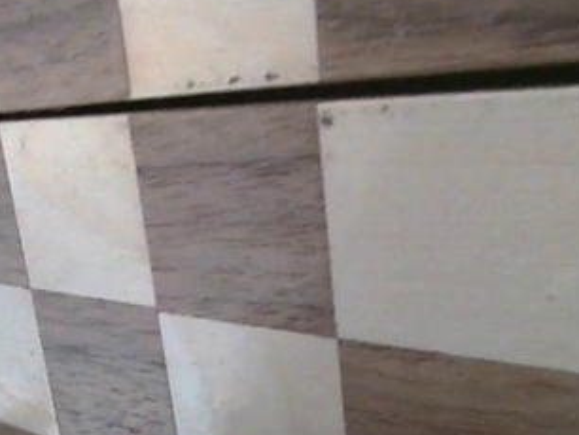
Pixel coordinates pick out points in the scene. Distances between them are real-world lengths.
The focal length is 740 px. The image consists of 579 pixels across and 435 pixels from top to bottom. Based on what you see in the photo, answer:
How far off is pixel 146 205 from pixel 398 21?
0.147ft

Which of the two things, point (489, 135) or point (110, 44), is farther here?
point (110, 44)

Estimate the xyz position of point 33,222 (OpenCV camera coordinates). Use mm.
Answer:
(-42, 1, 120)

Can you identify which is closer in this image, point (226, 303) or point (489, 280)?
point (489, 280)

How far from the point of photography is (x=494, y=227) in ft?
0.249

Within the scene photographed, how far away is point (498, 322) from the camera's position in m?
0.078

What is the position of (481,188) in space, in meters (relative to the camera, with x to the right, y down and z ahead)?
(0.019, -0.003, 0.076)

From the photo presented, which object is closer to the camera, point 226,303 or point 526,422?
point 526,422

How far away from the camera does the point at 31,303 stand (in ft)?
0.413

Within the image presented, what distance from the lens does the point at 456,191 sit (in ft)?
0.254

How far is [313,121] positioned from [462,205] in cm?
2.0

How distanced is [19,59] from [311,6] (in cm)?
5.3

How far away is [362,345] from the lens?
88 mm

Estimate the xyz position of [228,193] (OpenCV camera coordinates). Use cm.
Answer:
(-0.8, -0.3, 9.5)

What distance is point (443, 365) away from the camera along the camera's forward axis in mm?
82

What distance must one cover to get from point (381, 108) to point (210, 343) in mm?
42

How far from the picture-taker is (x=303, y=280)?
9.1 cm

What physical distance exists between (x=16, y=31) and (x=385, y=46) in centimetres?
6.2

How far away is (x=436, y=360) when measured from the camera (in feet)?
0.272

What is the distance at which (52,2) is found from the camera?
10.6cm

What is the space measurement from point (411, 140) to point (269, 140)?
1.8 cm
